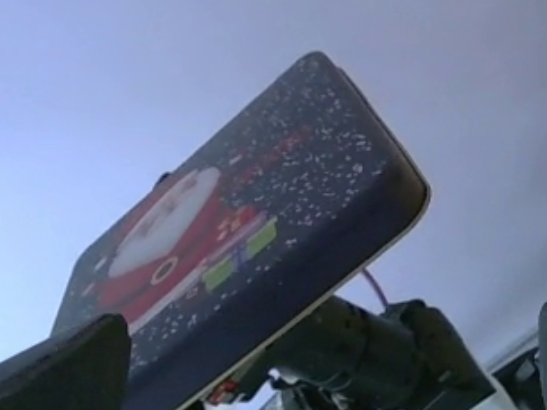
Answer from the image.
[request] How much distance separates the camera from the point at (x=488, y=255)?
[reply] Close to 0.859 m.
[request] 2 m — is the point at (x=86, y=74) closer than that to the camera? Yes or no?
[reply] Yes
